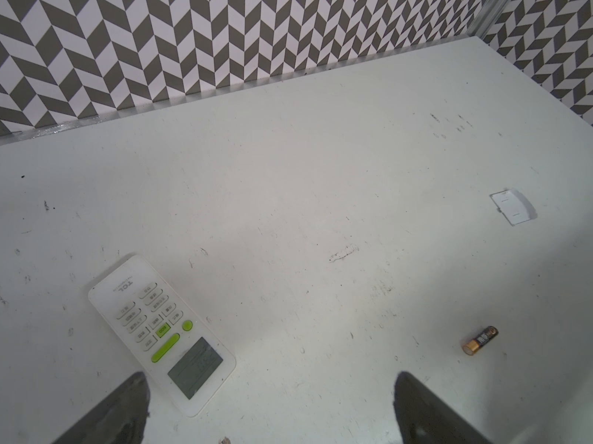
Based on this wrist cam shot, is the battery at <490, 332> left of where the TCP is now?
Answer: No.
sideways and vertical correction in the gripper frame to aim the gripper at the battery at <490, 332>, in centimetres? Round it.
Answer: Aligning the claw with the battery at <490, 332> in the gripper's frame takes 24 cm to the right and 11 cm down.
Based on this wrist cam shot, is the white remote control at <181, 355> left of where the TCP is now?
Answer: Yes.
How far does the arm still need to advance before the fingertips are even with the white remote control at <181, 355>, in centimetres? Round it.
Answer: Something like 9 cm.
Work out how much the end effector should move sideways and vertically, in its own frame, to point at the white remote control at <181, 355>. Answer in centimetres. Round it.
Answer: The gripper should go 7 cm to the left and 9 cm down.
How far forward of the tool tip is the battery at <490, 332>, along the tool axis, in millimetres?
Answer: 129 mm from the fingertips.
